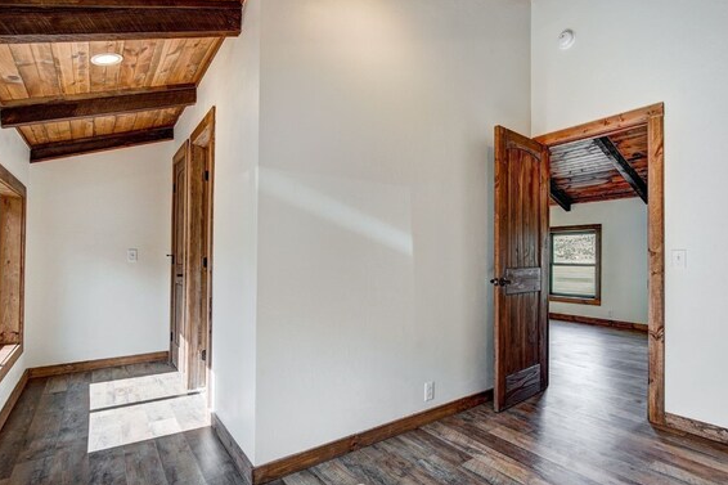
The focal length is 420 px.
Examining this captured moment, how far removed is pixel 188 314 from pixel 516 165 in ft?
10.0

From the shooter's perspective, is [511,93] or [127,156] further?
[127,156]

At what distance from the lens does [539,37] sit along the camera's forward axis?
3810mm

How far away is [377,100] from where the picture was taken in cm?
271

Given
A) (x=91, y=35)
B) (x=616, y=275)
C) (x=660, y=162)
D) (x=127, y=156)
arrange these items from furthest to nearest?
(x=616, y=275)
(x=127, y=156)
(x=660, y=162)
(x=91, y=35)

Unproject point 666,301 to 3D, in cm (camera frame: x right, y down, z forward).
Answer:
(213, 42, 295)

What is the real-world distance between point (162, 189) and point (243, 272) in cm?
289

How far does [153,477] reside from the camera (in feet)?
7.35

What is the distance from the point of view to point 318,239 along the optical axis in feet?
7.89

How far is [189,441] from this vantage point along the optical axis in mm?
2673

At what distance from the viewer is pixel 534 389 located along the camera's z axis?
3536 millimetres

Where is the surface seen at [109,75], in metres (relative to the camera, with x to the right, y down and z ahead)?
(-1.76, -1.15, 2.90)

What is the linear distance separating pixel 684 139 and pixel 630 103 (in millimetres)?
483

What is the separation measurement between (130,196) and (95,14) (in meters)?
2.80

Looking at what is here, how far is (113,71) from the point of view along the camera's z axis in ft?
9.37

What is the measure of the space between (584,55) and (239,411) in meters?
3.75

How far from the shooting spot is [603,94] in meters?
3.37

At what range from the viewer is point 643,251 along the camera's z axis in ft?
22.2

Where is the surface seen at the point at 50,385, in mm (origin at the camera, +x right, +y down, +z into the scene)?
(-2887, 1317, 3798)

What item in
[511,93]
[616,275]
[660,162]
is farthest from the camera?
[616,275]

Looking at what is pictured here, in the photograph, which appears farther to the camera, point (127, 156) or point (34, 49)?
point (127, 156)

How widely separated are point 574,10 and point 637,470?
3.45 meters

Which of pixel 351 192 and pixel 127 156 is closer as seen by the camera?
pixel 351 192
